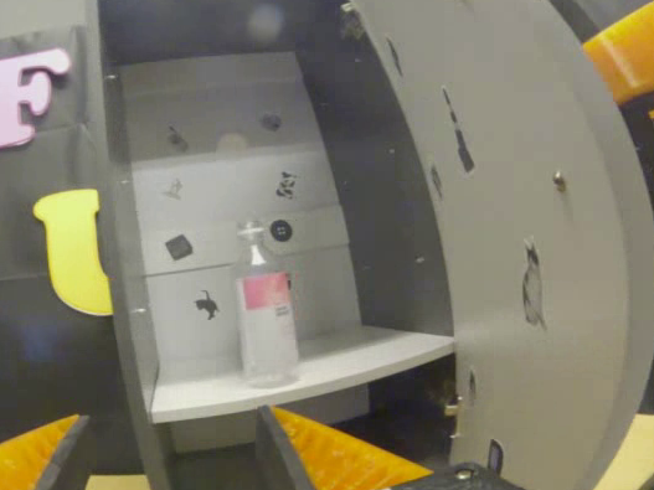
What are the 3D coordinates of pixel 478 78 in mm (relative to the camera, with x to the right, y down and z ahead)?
(168, -174, 350)

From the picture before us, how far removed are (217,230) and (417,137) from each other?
390 mm

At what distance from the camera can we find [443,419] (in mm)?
485

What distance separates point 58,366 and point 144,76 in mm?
763

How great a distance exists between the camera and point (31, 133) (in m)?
0.782

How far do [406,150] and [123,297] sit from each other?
401 mm

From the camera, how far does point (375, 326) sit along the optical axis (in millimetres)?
695

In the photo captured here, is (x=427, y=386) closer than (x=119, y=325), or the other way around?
(x=119, y=325)

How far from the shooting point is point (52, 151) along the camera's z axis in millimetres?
797

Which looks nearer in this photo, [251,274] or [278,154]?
[251,274]

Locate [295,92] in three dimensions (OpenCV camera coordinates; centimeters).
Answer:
(-4.6, -35.8, 77.9)

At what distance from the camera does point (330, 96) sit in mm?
687

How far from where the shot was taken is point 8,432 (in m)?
0.631

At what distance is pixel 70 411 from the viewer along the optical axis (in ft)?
2.300

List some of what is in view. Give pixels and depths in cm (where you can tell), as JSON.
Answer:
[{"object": "cabinet door", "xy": [499, 197], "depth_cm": 37.2}, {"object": "grey cabinet", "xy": [128, 285], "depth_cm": 34.8}, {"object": "clear bottle", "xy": [266, 310]}]

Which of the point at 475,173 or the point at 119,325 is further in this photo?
the point at 475,173

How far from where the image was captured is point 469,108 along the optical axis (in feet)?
1.234

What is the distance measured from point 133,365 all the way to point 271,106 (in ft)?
2.064
